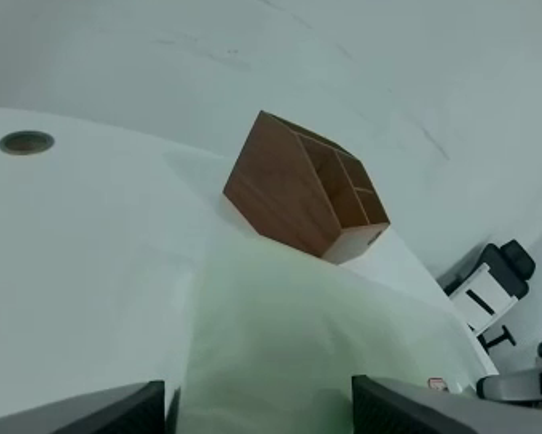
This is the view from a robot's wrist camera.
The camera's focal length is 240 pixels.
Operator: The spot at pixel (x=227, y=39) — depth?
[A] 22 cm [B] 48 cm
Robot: B
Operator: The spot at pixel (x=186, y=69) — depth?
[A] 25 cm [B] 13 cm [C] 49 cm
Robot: C
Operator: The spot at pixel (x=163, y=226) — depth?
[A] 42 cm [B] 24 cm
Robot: B
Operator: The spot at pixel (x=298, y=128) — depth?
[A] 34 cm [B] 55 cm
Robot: A
